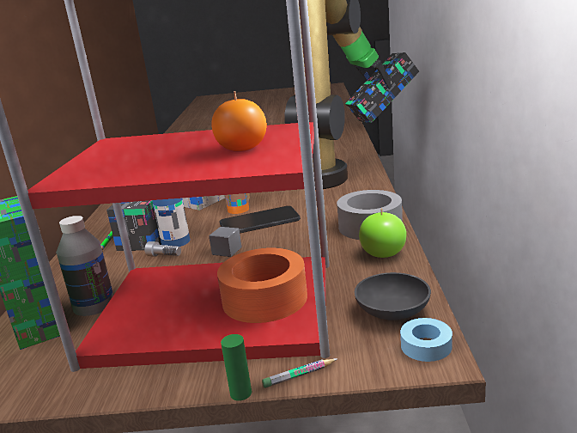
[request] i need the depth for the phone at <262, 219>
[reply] approx. 103.4 cm
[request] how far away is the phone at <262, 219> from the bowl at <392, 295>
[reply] approx. 35.5 cm
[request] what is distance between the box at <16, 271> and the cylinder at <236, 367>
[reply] approx. 31.8 cm
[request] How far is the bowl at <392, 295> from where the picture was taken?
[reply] approx. 74.9 cm
